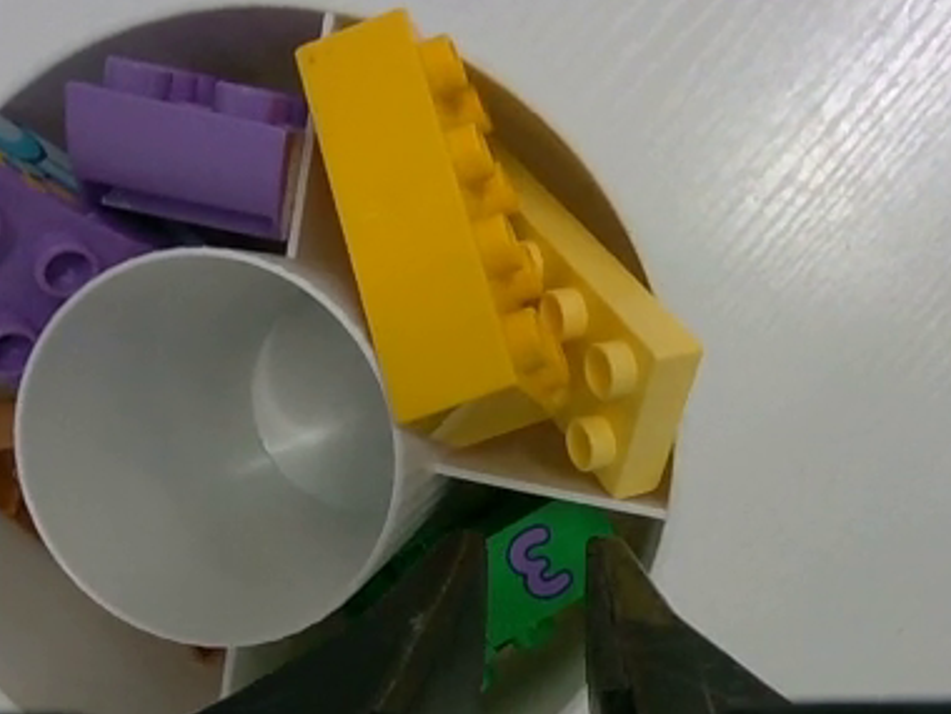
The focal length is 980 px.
Verify: TCP axis passes within 10 mm of the yellow brick at [449, 284].
[1] Yes [2] No
=> [2]
